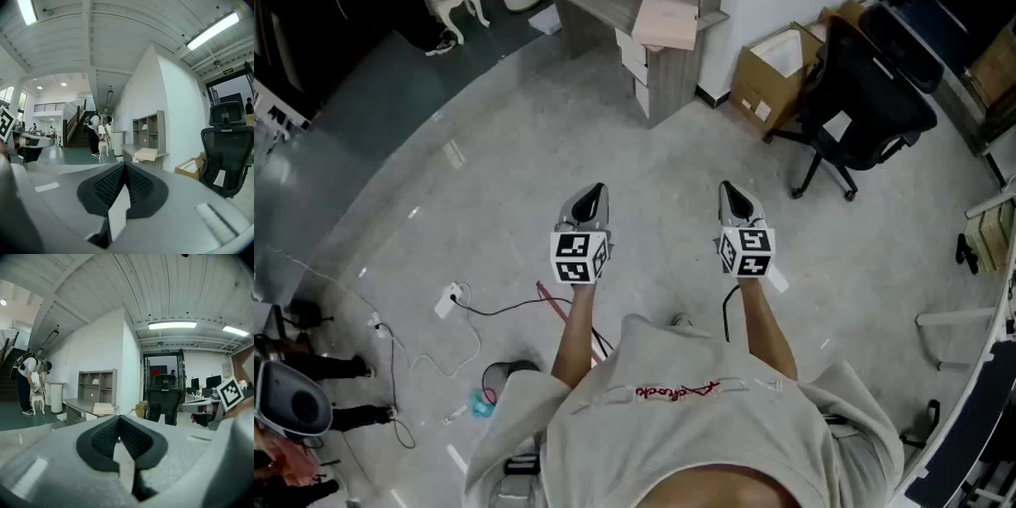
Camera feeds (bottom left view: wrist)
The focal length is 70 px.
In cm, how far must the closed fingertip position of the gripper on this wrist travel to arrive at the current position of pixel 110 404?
97.9

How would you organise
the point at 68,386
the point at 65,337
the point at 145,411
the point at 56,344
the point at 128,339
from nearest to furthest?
1. the point at 145,411
2. the point at 128,339
3. the point at 68,386
4. the point at 65,337
5. the point at 56,344

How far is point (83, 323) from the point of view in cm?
172.7

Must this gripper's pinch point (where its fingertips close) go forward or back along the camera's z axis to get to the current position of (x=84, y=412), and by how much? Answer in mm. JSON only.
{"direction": "forward", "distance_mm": 784}

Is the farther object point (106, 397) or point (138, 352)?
point (138, 352)

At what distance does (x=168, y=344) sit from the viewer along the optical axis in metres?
3.064

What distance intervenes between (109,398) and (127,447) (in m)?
1.236

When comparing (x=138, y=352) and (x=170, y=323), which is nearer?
(x=170, y=323)

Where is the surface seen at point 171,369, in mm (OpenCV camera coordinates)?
(2454, -630, 3845)

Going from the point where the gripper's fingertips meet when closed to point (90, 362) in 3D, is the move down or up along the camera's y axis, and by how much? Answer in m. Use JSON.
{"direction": "up", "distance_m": 0.449}

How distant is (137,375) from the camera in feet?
7.239

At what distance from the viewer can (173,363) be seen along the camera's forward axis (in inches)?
148.63

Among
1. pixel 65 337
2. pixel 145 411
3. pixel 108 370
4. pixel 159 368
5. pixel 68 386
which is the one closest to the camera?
pixel 108 370

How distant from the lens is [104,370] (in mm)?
1220

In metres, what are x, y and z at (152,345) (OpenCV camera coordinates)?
(1.205, -1.637, 3.233)

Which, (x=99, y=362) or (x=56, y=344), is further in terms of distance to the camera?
(x=56, y=344)

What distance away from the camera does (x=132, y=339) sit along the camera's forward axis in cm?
175.7

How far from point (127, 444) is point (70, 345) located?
9.124ft

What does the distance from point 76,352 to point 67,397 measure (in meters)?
1.317

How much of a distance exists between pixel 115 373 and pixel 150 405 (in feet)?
2.446

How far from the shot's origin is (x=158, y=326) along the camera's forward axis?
1472 mm

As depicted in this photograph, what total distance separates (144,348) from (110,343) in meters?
2.469

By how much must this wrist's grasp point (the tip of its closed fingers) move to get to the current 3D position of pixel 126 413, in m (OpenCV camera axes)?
(-0.007, 0.582, 1.310)

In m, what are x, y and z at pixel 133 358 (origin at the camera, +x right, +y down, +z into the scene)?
(0.158, -0.560, 1.820)

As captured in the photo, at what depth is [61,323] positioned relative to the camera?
1457 millimetres

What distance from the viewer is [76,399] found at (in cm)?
129.1

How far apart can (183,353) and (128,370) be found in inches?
107.69
